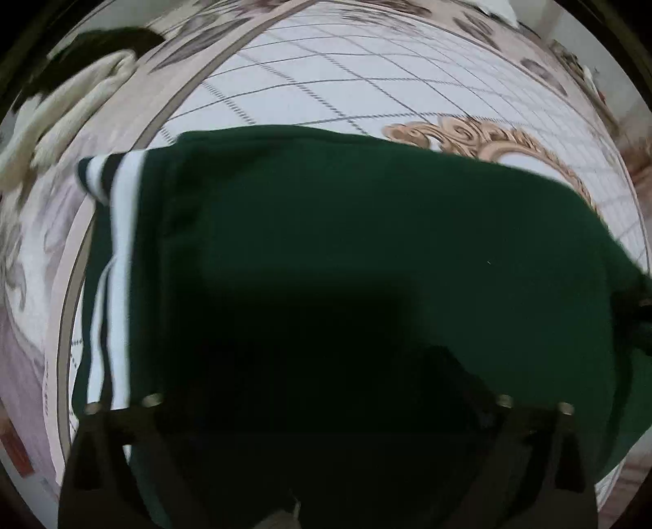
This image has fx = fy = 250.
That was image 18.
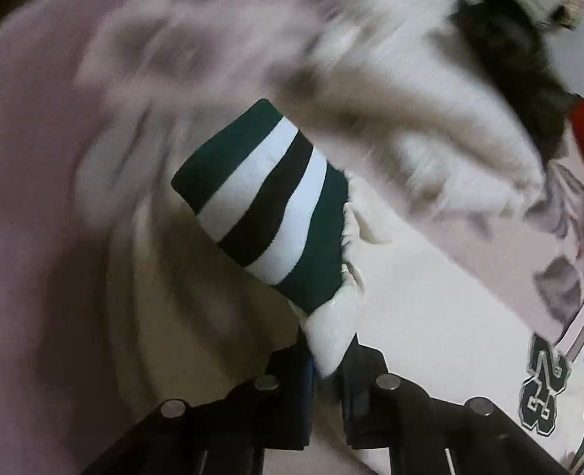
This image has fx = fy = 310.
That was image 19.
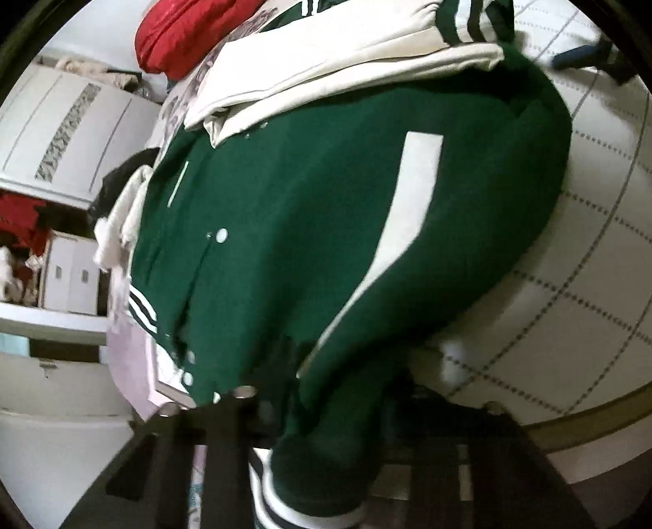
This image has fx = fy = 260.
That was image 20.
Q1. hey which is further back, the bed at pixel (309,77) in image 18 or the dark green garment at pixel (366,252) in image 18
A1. bed

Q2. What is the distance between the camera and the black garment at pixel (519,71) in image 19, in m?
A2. 0.173

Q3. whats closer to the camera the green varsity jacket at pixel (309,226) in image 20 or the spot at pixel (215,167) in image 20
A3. green varsity jacket at pixel (309,226) in image 20

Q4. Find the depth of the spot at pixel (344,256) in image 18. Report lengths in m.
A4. 0.111

